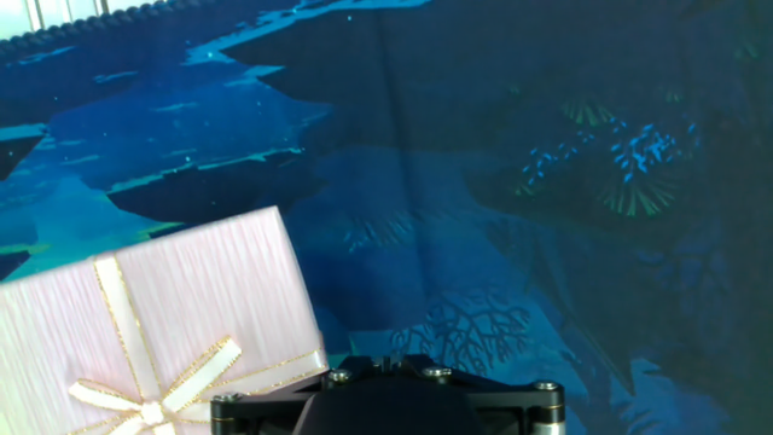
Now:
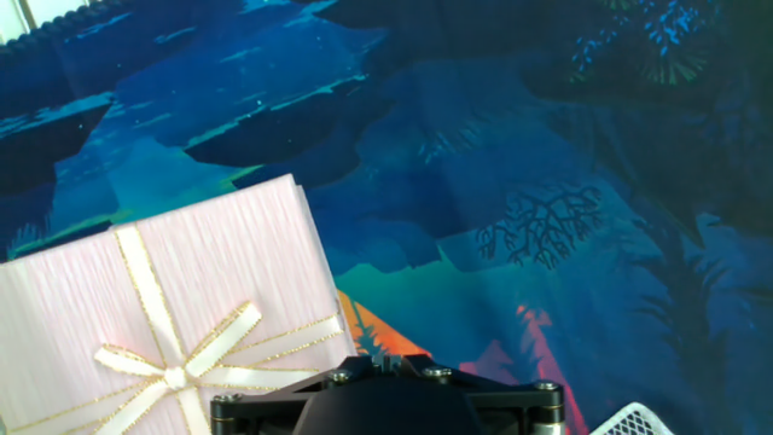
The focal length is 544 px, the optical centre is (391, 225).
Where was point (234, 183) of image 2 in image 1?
[151, 235]
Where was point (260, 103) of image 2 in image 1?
[188, 160]
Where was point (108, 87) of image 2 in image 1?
[42, 119]
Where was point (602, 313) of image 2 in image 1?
out of view
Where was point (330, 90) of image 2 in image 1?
[262, 158]
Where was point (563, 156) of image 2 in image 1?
[496, 270]
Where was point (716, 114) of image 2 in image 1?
[674, 255]
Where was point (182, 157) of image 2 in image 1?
[105, 202]
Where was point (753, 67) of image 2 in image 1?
[727, 211]
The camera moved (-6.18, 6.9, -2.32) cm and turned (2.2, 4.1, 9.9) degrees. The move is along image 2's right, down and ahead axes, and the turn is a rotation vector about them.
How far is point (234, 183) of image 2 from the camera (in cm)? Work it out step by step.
Match in image 1: (151, 235)
Lens distortion: small
With the camera's turn undone = (151, 235) rotated by (-2.2, -4.1, -9.9) degrees = (110, 303)
Parallax in x = 110 - 234 = -124 px
Pixels from centre = 110 - 391 = -281 px
Depth = (focal length * move right - pixels from centre * move ahead) / parallax = (544 * (-6.18) - (-281) * (-2.32)) / (-124) = (-3361.92 - 651.92) / (-124) = -4013.84 / (-124) = 32.4 cm
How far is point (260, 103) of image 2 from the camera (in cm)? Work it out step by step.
Match in image 1: (188, 160)
Lens distortion: small
With the camera's turn undone = (188, 160) rotated by (-2.2, -4.1, -9.9) degrees = (136, 220)
Parallax in x = 136 - 260 = -124 px
Pixels from centre = 136 - 391 = -255 px
Depth = (focal length * move right - pixels from centre * move ahead) / parallax = (544 * (-6.18) - (-255) * (-2.32)) / (-124) = (-3361.92 - 591.6) / (-124) = -3953.52 / (-124) = 31.9 cm
